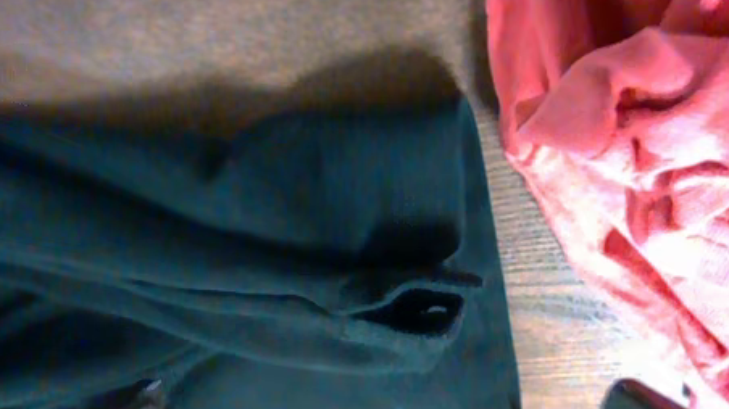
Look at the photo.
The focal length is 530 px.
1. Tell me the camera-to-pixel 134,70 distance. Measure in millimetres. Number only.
184
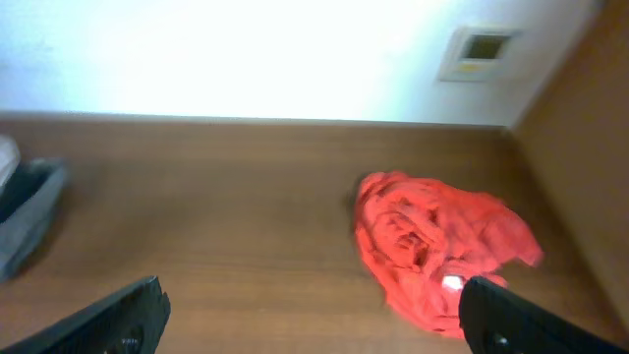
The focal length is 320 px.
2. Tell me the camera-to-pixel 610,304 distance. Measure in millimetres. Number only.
548
